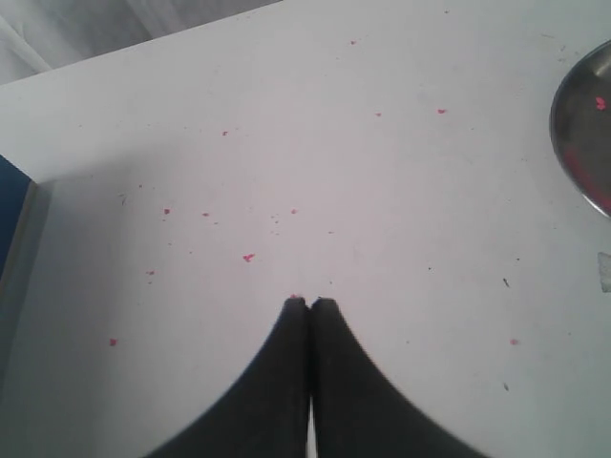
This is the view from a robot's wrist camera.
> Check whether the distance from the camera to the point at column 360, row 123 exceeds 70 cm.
no
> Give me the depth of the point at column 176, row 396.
36.8 cm
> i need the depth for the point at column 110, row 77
64.1 cm
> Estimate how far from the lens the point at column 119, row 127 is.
57.6 cm
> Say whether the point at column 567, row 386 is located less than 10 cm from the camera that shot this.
no
